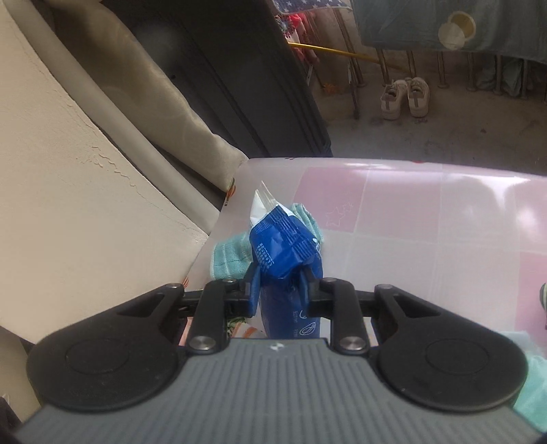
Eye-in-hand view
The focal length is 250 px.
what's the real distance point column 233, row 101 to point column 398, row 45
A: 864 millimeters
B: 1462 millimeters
A
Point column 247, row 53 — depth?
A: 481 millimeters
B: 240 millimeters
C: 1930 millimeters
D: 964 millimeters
A
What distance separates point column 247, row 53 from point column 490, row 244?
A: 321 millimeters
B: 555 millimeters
B
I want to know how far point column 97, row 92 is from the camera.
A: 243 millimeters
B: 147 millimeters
A
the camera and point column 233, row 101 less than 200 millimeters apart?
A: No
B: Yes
A
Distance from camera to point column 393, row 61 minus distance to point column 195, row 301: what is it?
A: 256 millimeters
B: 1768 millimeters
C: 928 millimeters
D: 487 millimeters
C
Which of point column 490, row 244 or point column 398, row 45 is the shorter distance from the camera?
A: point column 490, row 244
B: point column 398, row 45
A
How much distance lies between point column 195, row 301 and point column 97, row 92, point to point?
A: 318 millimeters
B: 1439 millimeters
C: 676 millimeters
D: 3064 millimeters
A
